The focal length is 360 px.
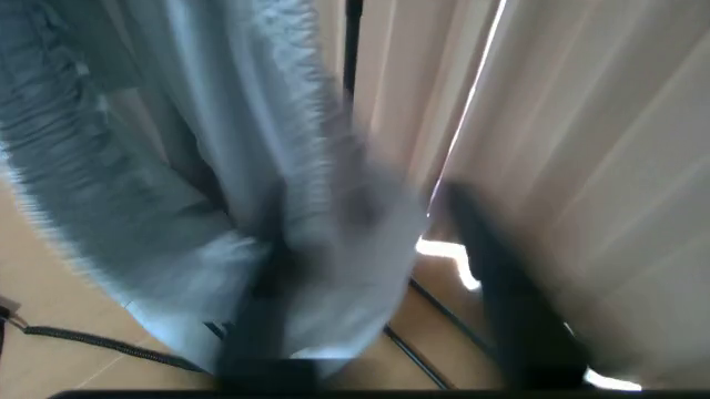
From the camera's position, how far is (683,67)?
50.6 centimetres

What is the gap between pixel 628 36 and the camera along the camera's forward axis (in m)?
0.530

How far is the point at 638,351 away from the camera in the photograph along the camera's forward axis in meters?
0.880

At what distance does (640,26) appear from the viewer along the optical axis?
514 mm

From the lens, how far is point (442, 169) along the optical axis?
0.952 m

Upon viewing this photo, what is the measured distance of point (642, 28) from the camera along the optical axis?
514 mm

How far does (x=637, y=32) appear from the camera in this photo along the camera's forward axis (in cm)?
52.1

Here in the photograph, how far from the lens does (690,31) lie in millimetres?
483

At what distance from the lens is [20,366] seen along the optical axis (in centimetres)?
92.6
